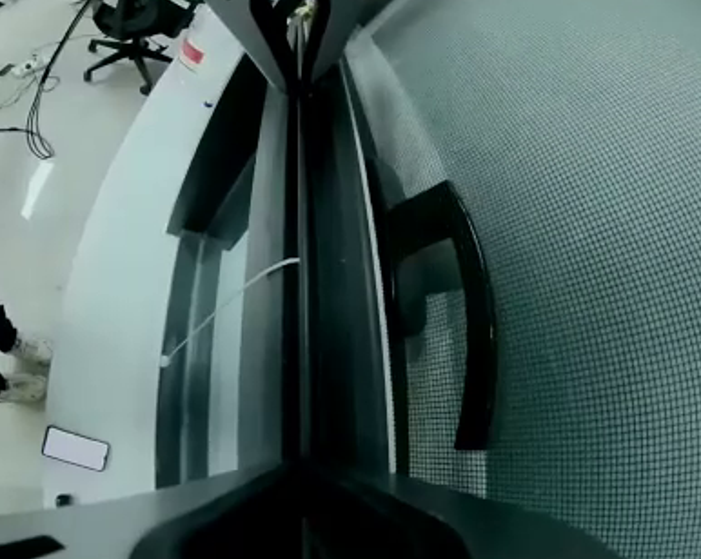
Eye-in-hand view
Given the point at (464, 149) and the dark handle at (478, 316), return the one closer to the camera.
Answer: dark handle at (478, 316)
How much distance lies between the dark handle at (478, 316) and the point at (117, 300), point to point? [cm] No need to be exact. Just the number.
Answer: 82
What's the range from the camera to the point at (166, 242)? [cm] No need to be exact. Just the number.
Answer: 72
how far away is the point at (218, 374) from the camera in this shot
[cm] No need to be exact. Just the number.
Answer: 62
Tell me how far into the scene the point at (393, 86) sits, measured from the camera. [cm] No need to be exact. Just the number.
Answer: 25
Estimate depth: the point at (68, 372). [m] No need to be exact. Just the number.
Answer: 0.43
